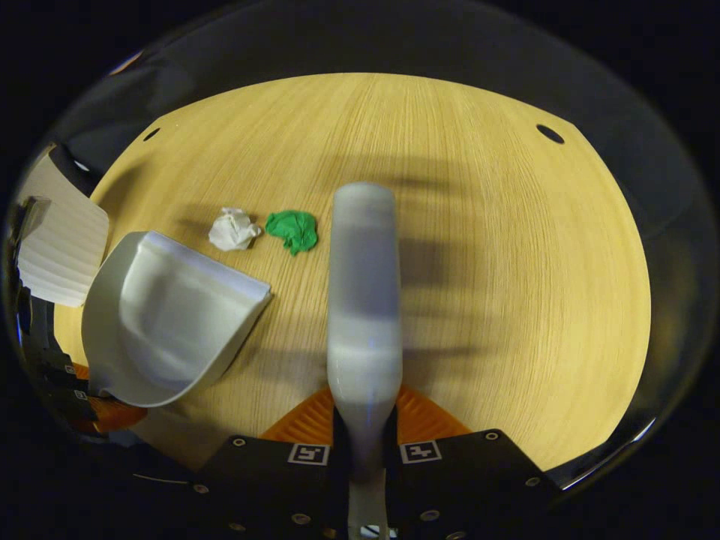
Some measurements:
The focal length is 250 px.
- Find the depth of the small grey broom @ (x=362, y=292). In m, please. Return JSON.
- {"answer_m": 0.109}
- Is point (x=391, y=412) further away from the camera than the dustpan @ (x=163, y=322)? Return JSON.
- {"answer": false}
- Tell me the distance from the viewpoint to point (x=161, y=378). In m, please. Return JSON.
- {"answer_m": 0.145}
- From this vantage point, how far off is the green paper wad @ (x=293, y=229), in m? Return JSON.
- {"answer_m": 0.174}
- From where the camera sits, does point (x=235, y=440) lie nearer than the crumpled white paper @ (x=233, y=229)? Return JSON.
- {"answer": true}
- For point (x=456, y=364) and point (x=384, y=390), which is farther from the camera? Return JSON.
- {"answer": "point (x=456, y=364)"}
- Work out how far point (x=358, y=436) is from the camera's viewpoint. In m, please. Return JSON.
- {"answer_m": 0.089}
